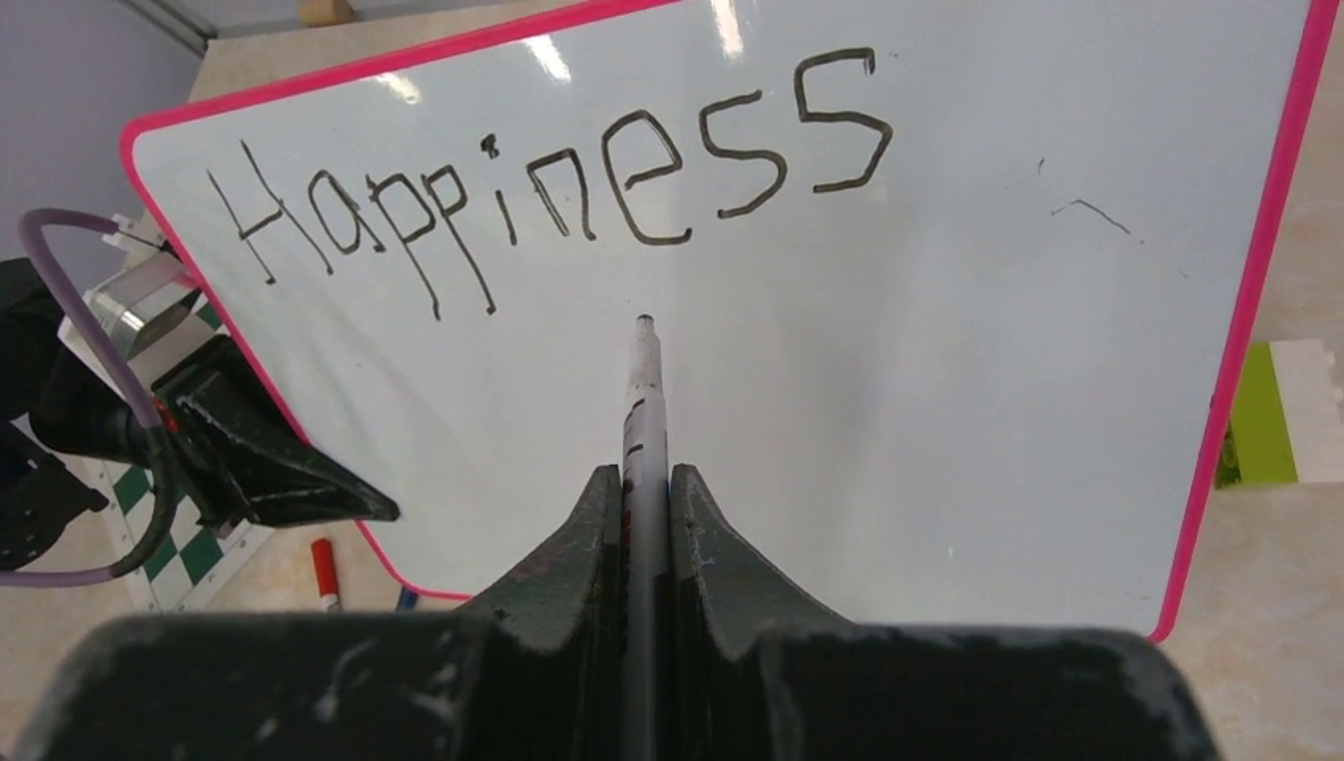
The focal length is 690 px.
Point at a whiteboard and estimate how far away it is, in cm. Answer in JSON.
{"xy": [912, 198], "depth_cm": 21.4}
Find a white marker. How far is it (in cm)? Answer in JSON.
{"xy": [645, 419], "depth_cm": 15.4}
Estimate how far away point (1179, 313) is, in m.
0.211
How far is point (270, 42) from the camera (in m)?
0.704
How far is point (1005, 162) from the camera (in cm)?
20.1
